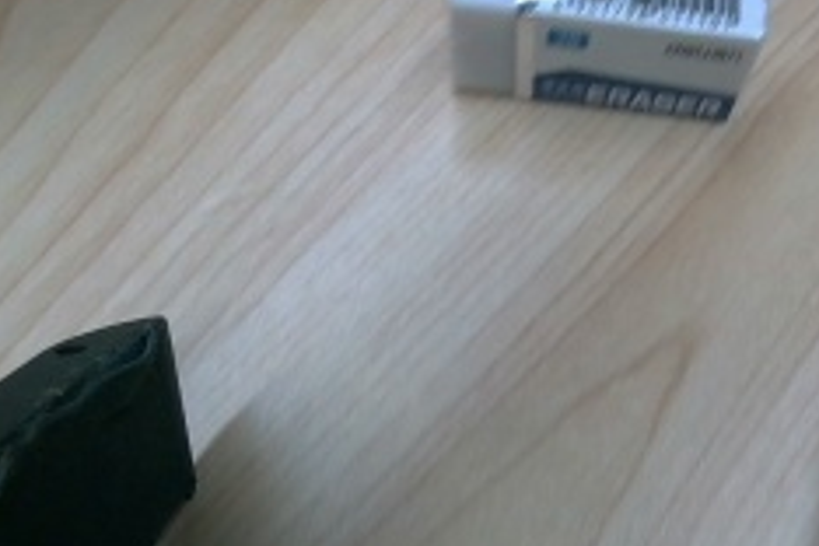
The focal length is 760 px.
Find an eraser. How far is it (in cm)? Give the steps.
Location: (610, 43)
Endpoints: (450, 17), (756, 52)
Size in pixels = sqrt((756 - 450)^2 + (52 - 17)^2) = 308 px
True size ≈ 4.2 cm
Depth = focal length * true size / size in pixels = 760 * 4.2 / 308 = 10.4 cm
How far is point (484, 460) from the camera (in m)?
0.10
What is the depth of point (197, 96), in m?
0.12
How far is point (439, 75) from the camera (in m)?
0.12
